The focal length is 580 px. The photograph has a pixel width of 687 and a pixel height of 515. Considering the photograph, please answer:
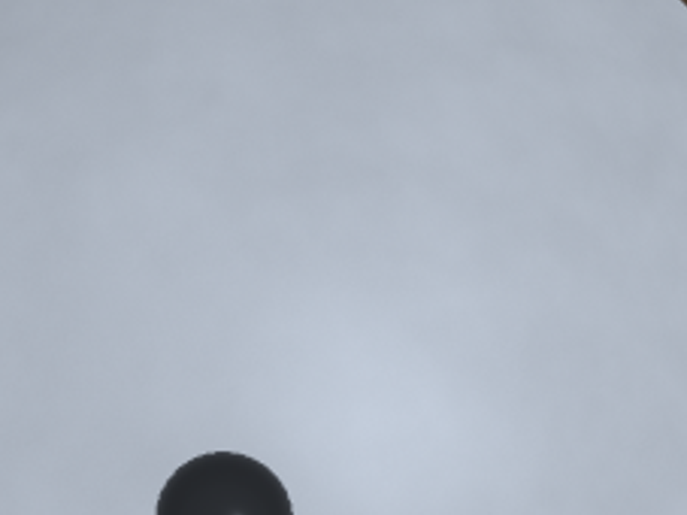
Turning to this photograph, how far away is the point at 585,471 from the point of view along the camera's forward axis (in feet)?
0.543

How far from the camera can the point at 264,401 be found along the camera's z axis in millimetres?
152

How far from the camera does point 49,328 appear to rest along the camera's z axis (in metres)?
0.146

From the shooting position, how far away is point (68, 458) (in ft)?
0.446

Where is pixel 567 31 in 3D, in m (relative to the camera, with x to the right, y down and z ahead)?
(0.094, -0.098, 0.222)

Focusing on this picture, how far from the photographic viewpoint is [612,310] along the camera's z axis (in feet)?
0.607

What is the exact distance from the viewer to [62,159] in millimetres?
161

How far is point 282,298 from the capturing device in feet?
0.531

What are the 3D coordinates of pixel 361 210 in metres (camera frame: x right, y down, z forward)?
(0.006, -0.014, 0.175)

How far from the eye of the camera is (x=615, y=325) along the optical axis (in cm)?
18.4

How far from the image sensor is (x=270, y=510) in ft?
0.383

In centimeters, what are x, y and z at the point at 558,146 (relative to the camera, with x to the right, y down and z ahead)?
(7.8, -4.2, 20.0)
